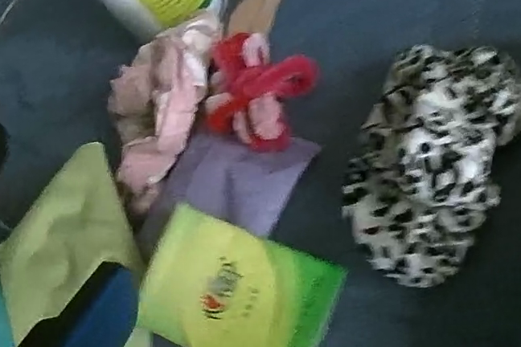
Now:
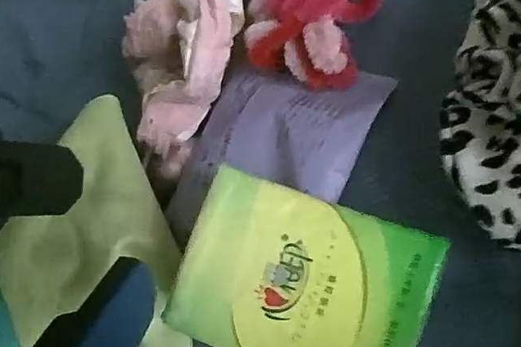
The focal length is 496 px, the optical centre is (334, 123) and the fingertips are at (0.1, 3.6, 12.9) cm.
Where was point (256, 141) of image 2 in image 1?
[209, 187]
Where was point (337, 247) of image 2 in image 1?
[260, 268]
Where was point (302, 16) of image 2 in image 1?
[249, 92]
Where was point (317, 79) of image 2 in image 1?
[257, 142]
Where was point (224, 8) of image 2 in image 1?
[190, 81]
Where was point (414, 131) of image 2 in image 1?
[332, 185]
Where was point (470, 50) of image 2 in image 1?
[371, 126]
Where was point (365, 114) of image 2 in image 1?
[293, 171]
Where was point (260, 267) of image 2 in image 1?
[204, 279]
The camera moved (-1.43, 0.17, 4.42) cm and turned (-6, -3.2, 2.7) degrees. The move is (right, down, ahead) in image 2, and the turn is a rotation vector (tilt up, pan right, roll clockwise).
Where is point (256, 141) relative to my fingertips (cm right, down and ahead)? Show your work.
Match in image 1: (209, 187)
Lens distortion: too large to triangulate
Estimated depth: about 15.4 cm
Right of the camera = (x - centre x) * depth / focal length = (256 - 334) * 15.4 / 496 = -2.4 cm
Down from the camera = (y - centre y) * depth / focal length = (141 - 123) * 15.4 / 496 = 0.6 cm
From the fingertips = (right, down, depth) - fingertips = (-2.4, 0.6, 15.4) - (0.1, 3.6, 12.9) = (-2.5, -3.0, 2.5) cm
Is that point where the fingertips would close? no
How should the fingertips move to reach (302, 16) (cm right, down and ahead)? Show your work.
Match in image 1: (249, 92)
Lens distortion: small
With the camera's turn undone = (249, 92) rotated by (6, 3.2, -2.7) degrees = (274, 43)
Shift in x = 274 - 302 = -28 px
Pixels from centre = 274 - 334 = -60 px
Depth = (focal length * move right - pixels from centre * move ahead) / shift = (496 * (-1.43) - (-60) * 4.42) / (-28) = (-709.28 - (-265.2)) / (-28) = -444.08 / (-28) = 15.9 cm
Right of the camera = (x - centre x) * depth / focal length = (302 - 334) * 15.9 / 496 = -1.0 cm
Down from the camera = (y - centre y) * depth / focal length = (16 - 123) * 15.9 / 496 = -3.4 cm
From the fingertips = (right, down, depth) - fingertips = (-1.0, -3.4, 15.9) - (0.1, 3.6, 12.9) = (-1.1, -7.0, 3.0) cm
Is that point where the fingertips would close? no
